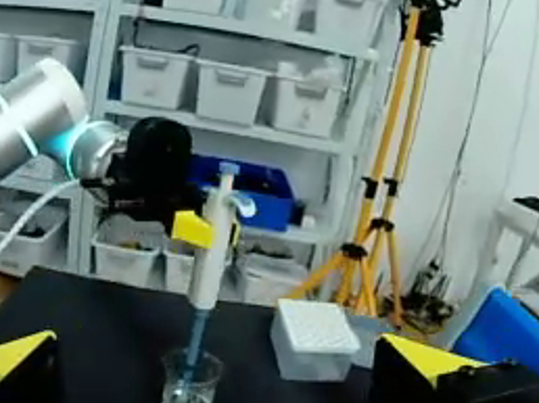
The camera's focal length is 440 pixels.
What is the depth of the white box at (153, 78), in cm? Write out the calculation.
Real size ≈ 25.7 cm
Endpoints: (124, 74), (186, 83)
Apparent size = √((186 − 124)² + (83 − 74)²) = 63 px
Distance = focal length × real size / apparent size = 440 × 25.7 / 63 = 179.5 cm
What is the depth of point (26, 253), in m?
1.835
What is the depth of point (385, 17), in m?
1.716
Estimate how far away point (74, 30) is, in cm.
214.7
